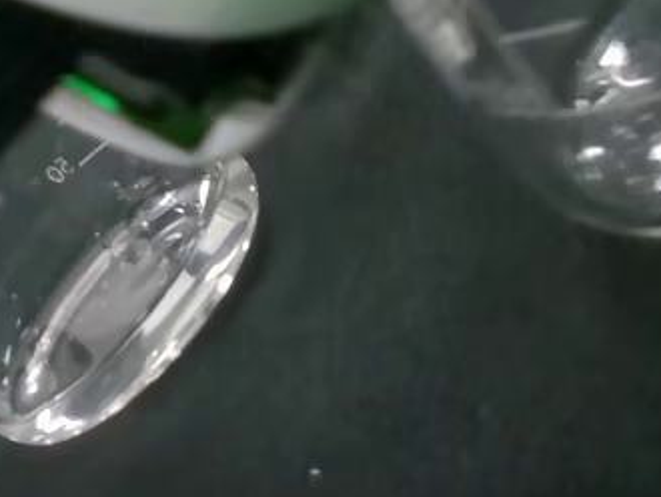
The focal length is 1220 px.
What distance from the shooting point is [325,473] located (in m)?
0.140

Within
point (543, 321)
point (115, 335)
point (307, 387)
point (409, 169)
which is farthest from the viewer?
point (115, 335)

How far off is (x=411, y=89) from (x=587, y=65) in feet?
0.149

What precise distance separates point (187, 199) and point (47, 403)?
42 millimetres

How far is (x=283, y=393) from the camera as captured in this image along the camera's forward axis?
16.0 cm

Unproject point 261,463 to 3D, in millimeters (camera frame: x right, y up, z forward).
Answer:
(-9, -27, 152)

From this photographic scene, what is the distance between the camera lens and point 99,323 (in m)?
0.208

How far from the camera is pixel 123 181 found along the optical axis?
21.9 cm

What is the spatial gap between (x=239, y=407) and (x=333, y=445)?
0.026 metres

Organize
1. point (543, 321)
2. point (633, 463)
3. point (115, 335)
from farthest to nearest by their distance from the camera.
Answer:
1. point (115, 335)
2. point (543, 321)
3. point (633, 463)

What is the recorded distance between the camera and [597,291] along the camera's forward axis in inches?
4.96

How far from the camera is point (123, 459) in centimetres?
18.2

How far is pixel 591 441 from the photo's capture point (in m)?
0.112

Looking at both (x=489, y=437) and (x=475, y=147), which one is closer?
(x=489, y=437)

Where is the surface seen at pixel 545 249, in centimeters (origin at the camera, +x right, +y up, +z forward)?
(2.4, 0.0, 13.8)

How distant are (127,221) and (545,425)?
0.119m

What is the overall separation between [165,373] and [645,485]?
102mm

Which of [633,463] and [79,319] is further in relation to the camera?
[79,319]

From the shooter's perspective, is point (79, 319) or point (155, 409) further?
point (79, 319)

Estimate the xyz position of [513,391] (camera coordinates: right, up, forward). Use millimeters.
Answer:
(19, -15, 125)

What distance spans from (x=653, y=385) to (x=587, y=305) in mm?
16

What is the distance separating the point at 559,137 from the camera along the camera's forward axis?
15.0 centimetres

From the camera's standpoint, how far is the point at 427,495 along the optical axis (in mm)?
124
